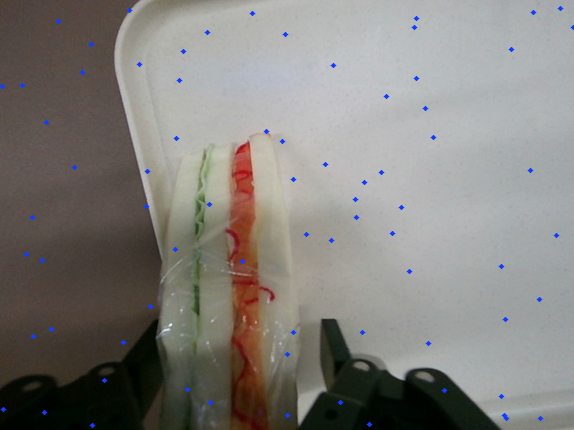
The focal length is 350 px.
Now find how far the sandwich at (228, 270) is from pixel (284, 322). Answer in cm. 3.1 cm
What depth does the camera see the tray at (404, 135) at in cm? 18.6 cm
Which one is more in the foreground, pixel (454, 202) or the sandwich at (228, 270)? the sandwich at (228, 270)
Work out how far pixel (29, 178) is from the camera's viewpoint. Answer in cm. 19.6 cm
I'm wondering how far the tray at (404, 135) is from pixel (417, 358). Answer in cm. 13.1 cm
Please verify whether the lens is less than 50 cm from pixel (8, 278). yes
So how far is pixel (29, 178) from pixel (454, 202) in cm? 23.9 cm
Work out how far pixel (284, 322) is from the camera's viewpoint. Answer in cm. 13.7 cm
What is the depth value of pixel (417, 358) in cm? 20.6 cm
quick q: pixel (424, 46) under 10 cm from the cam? no
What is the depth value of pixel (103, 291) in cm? 20.6 cm
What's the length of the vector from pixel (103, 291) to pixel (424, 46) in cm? 22.6 cm
